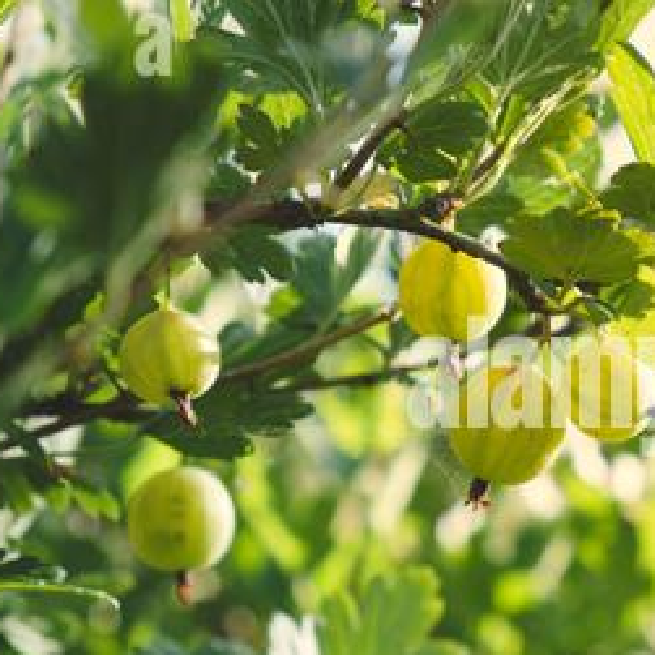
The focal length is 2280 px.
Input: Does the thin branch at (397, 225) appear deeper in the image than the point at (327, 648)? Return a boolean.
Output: false
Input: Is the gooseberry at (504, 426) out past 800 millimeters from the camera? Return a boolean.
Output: false
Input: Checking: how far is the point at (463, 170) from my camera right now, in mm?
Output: 364 millimeters
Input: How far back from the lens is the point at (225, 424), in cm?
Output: 38.9 centimeters
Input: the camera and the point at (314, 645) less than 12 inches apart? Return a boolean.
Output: false
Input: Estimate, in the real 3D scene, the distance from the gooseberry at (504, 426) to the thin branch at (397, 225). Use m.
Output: 0.035 meters
